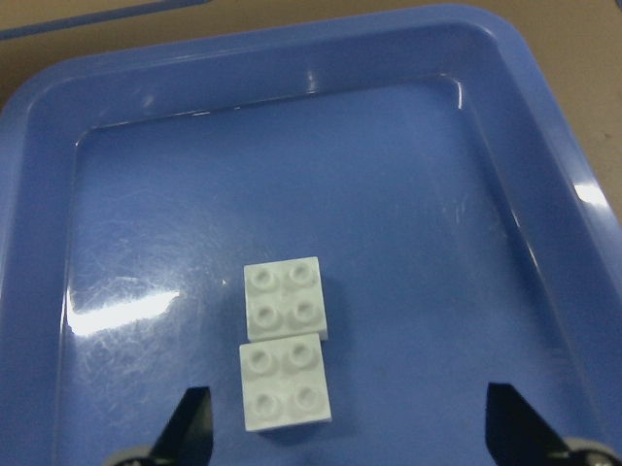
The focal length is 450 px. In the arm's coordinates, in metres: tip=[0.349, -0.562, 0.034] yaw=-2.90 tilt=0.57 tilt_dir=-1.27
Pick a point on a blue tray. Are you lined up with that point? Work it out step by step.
Blue tray: at (396, 146)
Where the gripper would land: (345, 407)
Error right in the picture ≈ 0.032 m
Error up in the picture ≈ 0.130 m
Picture right, in the arm's axes = (cos(yaw), sin(yaw)) = (cos(-2.90), sin(-2.90)) = (-0.971, -0.239)
Picture up, in the arm's axes = (-sin(yaw), cos(yaw)) = (0.239, -0.971)
Move = error right · picture right + error up · picture up = 0.032 · (-0.971, -0.239) + 0.130 · (0.239, -0.971) = (0.000, -0.134) m
Goal = tip + move = (0.349, -0.562) + (0.000, -0.134) = (0.349, -0.696) m
Length of the move = √(0.000² + (-0.134)²) = 0.134 m
Lined up (within 0.02 m)? 0.134 ≥ 0.02, so no
